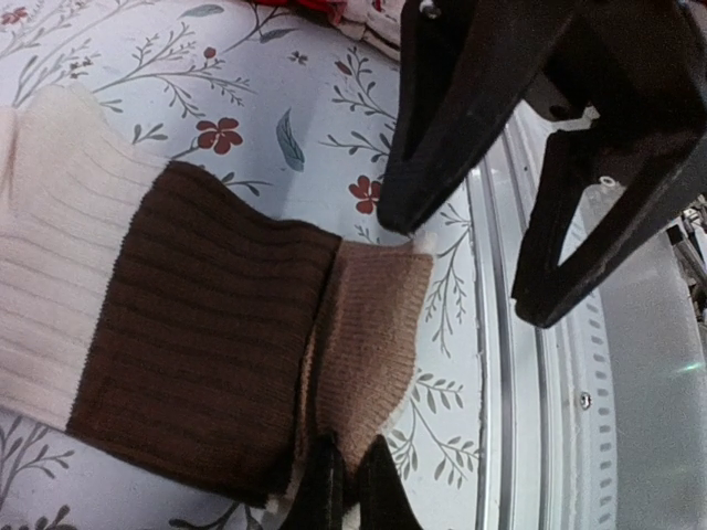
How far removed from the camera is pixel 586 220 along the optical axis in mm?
257

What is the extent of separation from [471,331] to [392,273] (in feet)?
0.22

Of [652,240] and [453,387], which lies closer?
[453,387]

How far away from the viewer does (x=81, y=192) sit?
0.294 ft

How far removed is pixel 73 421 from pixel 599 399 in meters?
0.24

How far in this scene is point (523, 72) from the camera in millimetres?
59

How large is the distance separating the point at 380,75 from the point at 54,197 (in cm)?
17.0

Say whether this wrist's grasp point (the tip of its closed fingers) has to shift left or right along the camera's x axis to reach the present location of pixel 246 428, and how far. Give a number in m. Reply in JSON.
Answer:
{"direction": "left", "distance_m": 0.026}

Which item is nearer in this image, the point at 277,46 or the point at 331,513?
the point at 331,513

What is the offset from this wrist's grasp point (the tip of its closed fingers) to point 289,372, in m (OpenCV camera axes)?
(-0.017, -0.021, 0.004)

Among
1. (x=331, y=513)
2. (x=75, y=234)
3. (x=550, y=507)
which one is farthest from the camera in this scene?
(x=550, y=507)

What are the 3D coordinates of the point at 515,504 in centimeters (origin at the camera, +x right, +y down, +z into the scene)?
(6.9, 10.3, 12.5)

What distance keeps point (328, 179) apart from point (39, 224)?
4.03 inches

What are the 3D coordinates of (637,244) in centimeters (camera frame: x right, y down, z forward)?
(7.7, -0.4, 8.1)

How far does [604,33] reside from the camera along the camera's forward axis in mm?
70

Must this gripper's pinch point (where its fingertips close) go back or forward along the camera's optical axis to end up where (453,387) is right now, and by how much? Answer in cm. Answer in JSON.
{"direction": "forward", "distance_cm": 4.0}

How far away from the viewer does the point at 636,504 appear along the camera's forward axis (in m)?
0.17

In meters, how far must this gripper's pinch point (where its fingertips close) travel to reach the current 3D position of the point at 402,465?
0.03

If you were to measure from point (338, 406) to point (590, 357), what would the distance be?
0.18 m

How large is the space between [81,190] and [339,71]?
0.14 meters

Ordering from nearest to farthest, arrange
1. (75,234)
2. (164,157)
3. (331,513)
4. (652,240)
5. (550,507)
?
(331,513), (75,234), (164,157), (550,507), (652,240)

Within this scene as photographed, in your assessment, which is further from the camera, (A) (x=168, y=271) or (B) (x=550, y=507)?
(B) (x=550, y=507)

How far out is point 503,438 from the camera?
0.445 feet

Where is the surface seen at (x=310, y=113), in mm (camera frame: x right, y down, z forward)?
(-17, -63, 153)

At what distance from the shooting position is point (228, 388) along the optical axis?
0.290 ft

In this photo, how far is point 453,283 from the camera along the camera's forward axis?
0.506 feet

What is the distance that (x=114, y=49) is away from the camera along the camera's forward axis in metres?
0.12
